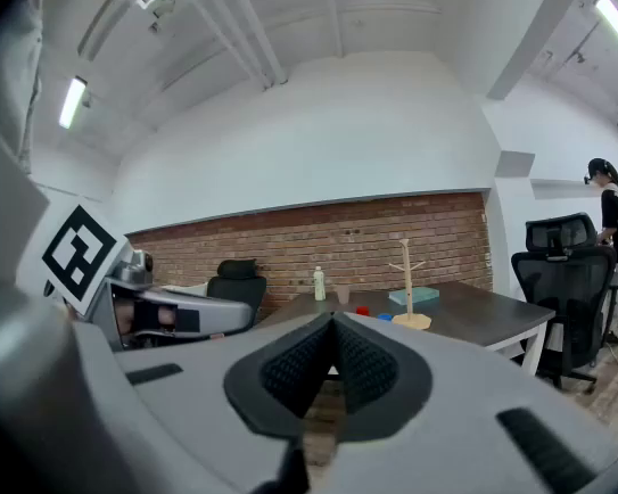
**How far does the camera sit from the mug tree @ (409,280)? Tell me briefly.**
About 59.4 cm.

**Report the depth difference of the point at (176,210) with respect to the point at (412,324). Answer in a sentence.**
I'd say 109.5 cm.

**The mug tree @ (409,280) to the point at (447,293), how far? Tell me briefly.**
49.2 cm or so.

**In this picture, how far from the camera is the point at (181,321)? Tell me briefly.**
Somewhere near 11.6 cm.

